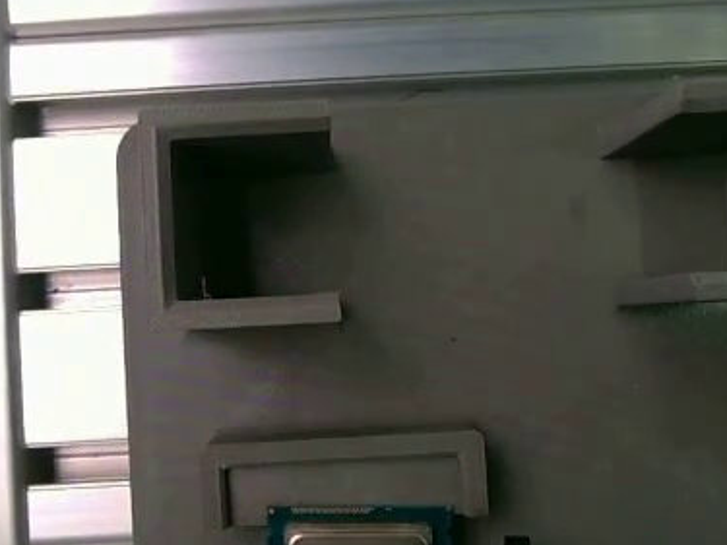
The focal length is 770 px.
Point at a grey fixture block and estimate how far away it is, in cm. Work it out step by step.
Pixel: (435, 466)
Endpoints: (206, 484), (485, 471)
Size in pixels = √((485 - 206)² + (484 - 471)²) = 279 px
Physical size ≈ 5.8 cm
Distance = focal length · physical size / size in pixels = 770 · 5.8 / 279 = 16.0 cm
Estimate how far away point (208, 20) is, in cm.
18.2
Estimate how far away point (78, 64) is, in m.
0.18
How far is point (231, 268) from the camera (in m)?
0.17
